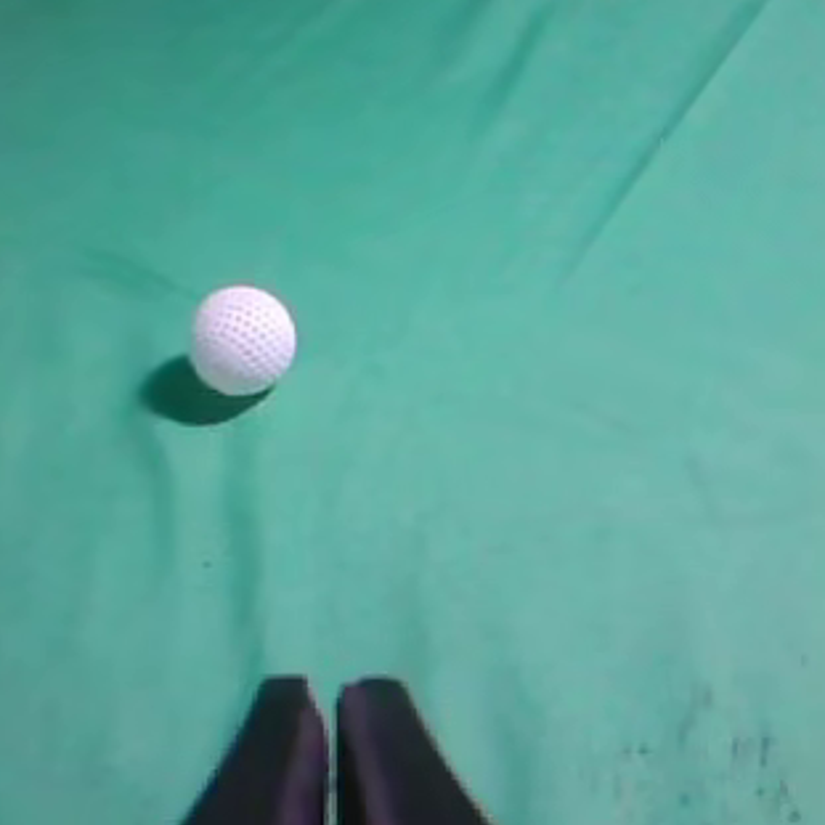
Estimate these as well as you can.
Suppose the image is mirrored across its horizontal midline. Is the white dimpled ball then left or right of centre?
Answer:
Left.
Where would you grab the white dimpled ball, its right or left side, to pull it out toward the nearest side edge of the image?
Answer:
Left.
